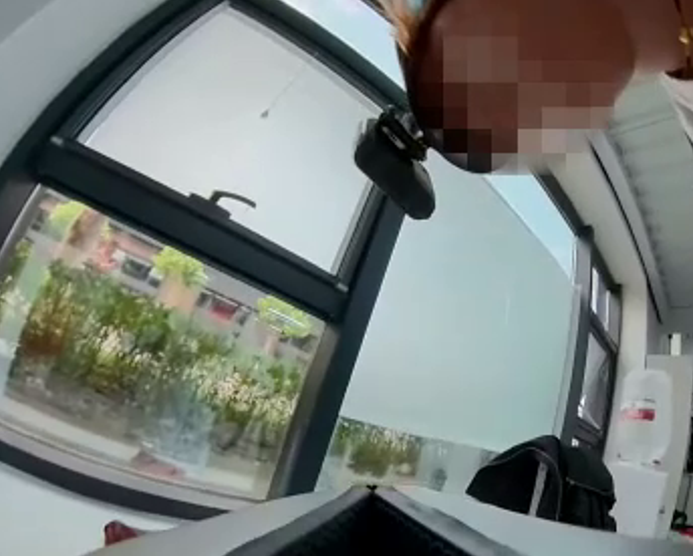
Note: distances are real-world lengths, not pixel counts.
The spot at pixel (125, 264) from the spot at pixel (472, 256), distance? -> 124.2 cm
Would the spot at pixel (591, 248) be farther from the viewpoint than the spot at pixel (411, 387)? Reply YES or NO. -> YES
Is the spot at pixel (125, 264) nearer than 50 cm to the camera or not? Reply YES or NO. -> NO
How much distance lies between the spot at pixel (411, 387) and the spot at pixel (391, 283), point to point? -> 37.3 cm
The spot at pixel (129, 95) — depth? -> 69.1 cm
